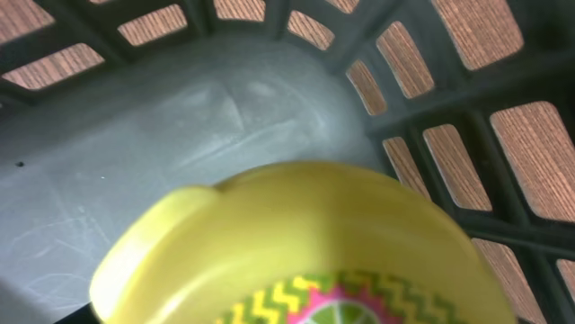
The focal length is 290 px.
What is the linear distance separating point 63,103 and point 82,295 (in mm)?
77

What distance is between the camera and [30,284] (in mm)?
115

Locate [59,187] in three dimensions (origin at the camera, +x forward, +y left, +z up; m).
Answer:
(0.112, 0.089, -0.010)

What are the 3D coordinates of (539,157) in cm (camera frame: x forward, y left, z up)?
(16.9, -14.8, 0.3)

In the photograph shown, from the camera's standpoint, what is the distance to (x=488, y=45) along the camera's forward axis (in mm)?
146

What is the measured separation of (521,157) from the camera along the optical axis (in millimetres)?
168

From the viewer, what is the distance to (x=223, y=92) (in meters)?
0.118

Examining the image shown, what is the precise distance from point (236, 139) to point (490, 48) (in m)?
0.135

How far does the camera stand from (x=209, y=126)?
117 mm

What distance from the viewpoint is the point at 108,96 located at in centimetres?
11.1

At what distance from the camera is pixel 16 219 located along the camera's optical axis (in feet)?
0.366

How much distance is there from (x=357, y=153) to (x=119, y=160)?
9.6 centimetres

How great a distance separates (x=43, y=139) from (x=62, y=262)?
0.050 metres

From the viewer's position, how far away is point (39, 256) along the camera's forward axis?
0.115m

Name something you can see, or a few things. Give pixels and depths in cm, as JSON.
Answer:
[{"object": "grey basket floor", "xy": [180, 126], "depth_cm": 11.5}]
